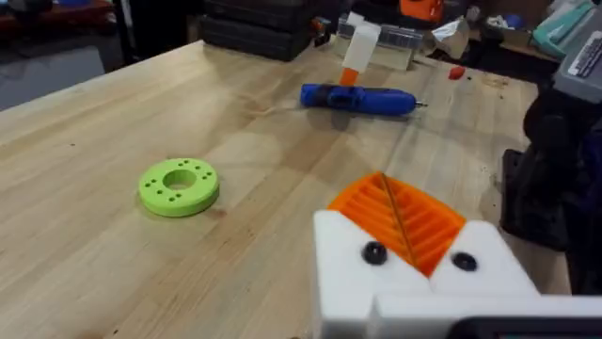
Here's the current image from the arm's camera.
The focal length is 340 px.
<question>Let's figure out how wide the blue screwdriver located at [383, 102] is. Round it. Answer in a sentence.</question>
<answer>From the image, the width of the blue screwdriver located at [383, 102] is estimated at 4 centimetres.</answer>
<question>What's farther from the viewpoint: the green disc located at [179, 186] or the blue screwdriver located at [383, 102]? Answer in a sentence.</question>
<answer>Of the green disc located at [179, 186] and the blue screwdriver located at [383, 102], the one sitting further away is the blue screwdriver.</answer>
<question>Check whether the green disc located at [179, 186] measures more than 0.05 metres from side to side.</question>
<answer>Yes.</answer>
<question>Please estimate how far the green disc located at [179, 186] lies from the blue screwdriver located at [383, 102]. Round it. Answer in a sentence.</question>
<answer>Measured point to point, the green disc located at [179, 186] and the blue screwdriver located at [383, 102] are 37 centimetres apart.</answer>
